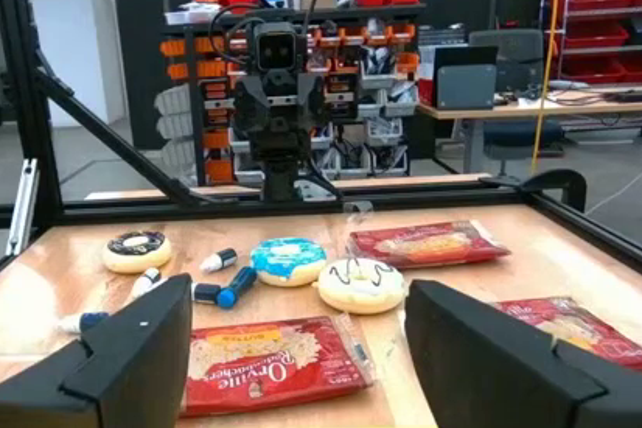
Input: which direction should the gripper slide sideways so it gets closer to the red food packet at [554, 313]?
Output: Right
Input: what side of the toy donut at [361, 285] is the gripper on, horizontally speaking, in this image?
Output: Left
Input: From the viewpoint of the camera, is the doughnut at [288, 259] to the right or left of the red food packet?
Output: Left
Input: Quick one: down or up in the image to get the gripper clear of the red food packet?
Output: Up
